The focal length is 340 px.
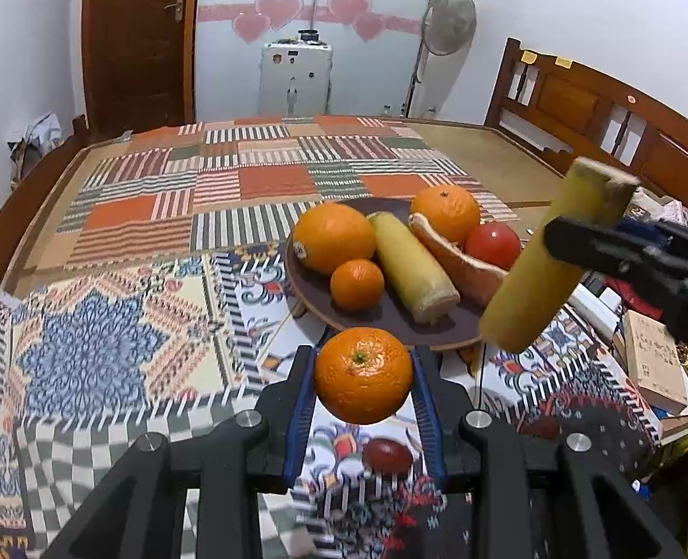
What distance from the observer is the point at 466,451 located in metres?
0.069

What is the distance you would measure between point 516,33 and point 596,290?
1.471 m

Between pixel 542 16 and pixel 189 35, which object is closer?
pixel 542 16

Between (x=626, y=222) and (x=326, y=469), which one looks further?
(x=326, y=469)

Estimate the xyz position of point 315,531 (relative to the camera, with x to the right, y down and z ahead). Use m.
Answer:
(-0.017, 0.129, 0.138)

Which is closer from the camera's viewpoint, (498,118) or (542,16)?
(542,16)

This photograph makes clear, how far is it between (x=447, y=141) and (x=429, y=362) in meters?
1.303

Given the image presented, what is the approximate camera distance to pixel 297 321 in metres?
0.249

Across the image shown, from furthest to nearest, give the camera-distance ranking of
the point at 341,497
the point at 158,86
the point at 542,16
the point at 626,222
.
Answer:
1. the point at 158,86
2. the point at 542,16
3. the point at 341,497
4. the point at 626,222

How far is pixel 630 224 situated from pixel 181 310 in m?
0.300

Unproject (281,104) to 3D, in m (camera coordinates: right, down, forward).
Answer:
(-0.338, -0.903, 1.573)

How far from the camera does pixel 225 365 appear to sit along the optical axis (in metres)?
0.213

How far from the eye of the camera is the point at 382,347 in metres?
0.106

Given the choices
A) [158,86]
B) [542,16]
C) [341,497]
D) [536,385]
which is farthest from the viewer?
[158,86]

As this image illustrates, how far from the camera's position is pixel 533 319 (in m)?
0.144

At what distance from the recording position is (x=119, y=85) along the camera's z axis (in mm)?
1814

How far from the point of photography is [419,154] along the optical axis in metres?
1.041

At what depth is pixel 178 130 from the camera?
3.401ft

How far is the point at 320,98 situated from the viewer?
1.580 m

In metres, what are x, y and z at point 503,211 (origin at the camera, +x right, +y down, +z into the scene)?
(0.428, -0.184, 0.826)

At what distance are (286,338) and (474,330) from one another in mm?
135

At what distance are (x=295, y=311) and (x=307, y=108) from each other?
1641mm

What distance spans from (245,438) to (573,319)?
0.315 m
